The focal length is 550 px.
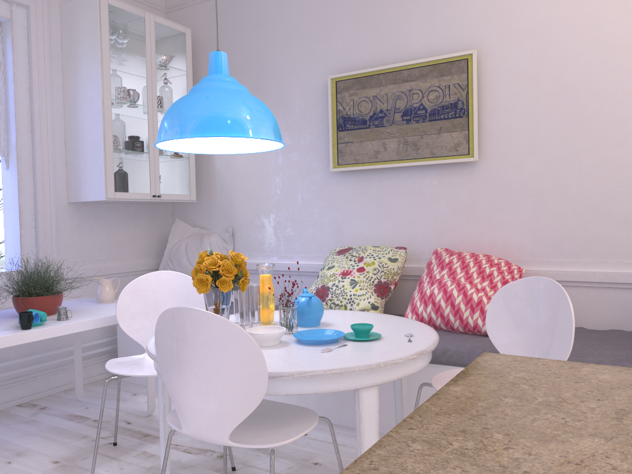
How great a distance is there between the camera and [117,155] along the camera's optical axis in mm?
3562

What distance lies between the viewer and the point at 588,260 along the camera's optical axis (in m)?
2.90

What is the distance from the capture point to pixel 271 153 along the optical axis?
3954 millimetres

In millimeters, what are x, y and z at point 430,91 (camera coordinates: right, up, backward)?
(680, 867, -3250)

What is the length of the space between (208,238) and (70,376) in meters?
1.35

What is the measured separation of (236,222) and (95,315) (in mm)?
1531

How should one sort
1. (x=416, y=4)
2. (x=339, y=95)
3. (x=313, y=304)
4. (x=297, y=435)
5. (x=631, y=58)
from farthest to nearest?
(x=339, y=95)
(x=416, y=4)
(x=631, y=58)
(x=313, y=304)
(x=297, y=435)

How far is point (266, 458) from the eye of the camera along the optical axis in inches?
98.0

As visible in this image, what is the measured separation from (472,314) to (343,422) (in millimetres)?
875

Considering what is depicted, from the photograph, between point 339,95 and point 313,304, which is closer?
point 313,304

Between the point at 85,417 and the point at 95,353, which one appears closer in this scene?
the point at 85,417

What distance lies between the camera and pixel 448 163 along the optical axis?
129 inches

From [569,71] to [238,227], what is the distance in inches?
95.7

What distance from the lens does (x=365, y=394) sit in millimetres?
1728

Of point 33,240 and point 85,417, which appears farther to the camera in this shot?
point 33,240

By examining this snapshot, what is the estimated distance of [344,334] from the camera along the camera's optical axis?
2.04 m

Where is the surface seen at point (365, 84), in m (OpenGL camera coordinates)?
(0.31, 0.97, -3.47)

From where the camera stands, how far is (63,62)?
144 inches

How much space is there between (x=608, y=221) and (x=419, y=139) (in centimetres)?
113

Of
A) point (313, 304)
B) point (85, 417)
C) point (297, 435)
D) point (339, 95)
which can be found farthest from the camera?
point (339, 95)

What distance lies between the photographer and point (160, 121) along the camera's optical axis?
3869 mm

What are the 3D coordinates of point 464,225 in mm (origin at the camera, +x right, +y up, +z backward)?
(879, 68, -3241)

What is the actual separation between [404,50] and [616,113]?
49.8 inches
